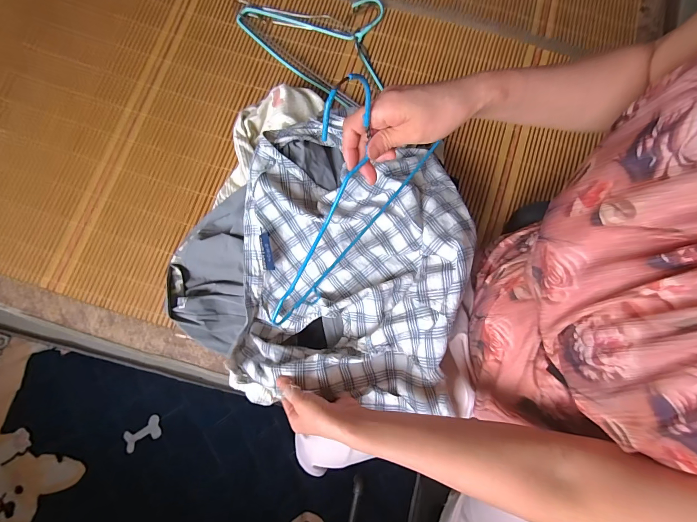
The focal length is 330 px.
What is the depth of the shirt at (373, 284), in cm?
47.1
